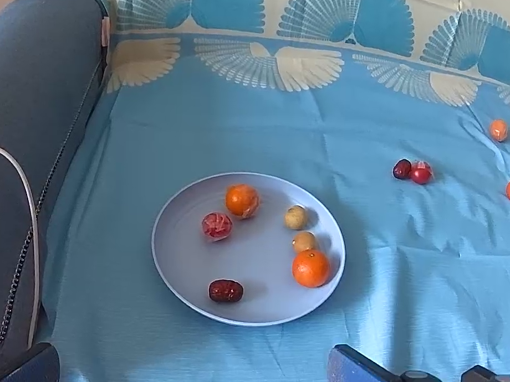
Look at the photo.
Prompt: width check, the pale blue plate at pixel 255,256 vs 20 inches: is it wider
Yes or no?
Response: No

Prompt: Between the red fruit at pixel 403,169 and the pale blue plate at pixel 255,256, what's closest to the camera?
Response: The pale blue plate

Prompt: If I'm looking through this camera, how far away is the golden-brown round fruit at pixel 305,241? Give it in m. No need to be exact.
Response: 0.42 meters

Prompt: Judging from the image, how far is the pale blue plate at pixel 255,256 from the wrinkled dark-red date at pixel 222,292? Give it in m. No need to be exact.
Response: 0.07 meters

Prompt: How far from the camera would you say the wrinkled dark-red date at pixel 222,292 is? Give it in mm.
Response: 389 millimeters

